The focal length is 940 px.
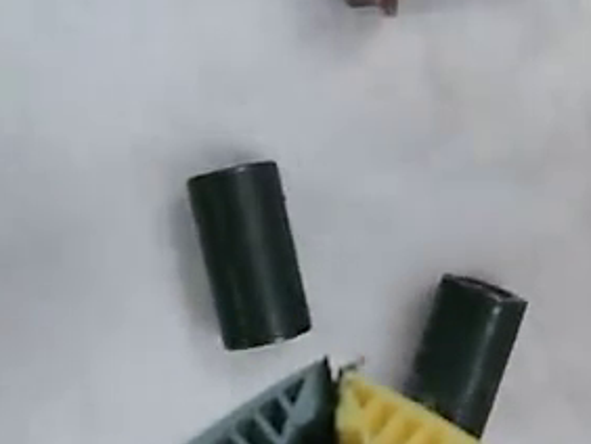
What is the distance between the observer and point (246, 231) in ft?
0.606

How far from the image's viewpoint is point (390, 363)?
0.200 meters

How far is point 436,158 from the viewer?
0.196 meters

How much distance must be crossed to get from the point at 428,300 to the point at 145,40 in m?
0.081

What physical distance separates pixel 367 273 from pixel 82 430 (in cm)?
7.2

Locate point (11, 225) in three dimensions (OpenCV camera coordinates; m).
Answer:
(-0.061, 0.001, 0.212)

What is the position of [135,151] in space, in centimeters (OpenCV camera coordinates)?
(-3.4, -1.5, 20.7)

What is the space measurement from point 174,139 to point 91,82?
0.021 m

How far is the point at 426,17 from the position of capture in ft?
0.644

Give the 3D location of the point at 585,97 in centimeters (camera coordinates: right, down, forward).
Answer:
(6.0, -2.6, 19.1)

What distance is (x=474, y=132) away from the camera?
7.66 inches

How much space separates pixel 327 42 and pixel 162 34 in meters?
0.035

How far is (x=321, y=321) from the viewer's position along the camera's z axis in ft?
0.661

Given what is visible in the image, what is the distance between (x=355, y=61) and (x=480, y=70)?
0.026m

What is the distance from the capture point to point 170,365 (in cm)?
20.9

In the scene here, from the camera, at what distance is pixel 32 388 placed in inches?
8.46

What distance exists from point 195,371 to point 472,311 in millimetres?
63

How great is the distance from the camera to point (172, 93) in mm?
205
